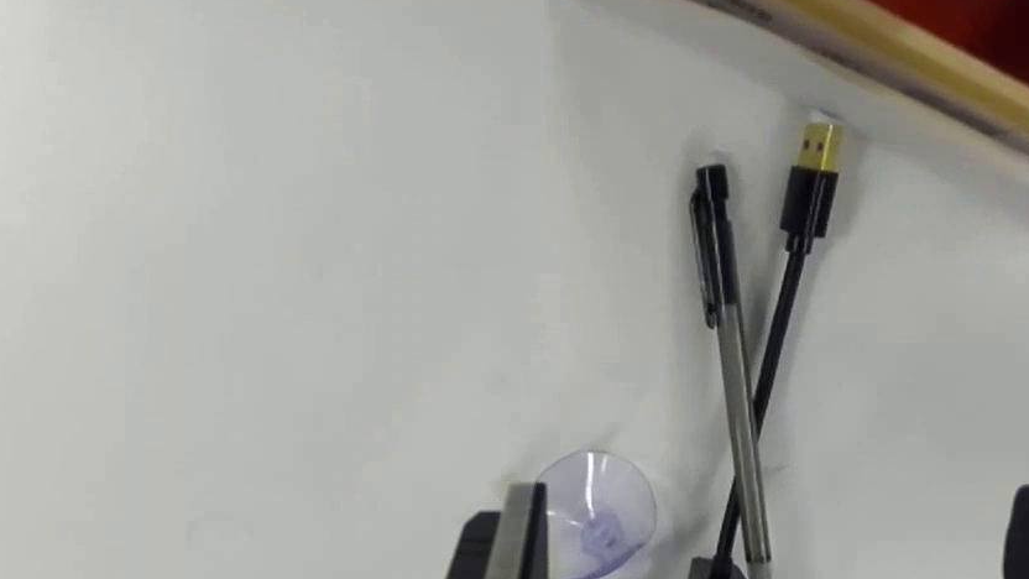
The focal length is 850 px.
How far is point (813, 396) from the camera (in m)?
0.265
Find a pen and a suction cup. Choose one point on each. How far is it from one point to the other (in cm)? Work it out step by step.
Pen: pixel (742, 400), depth ≈ 25.8 cm
Suction cup: pixel (599, 520), depth ≈ 27.6 cm
Offset across the image ≈ 5.9 cm
Depth offset = 27.6 - 25.8 = 1.8 cm
Total distance = √(offset across the image² + depth offset²) = √(5.9² + 1.8²) = 6.2 cm
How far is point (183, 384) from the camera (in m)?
0.260
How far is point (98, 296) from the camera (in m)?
0.252
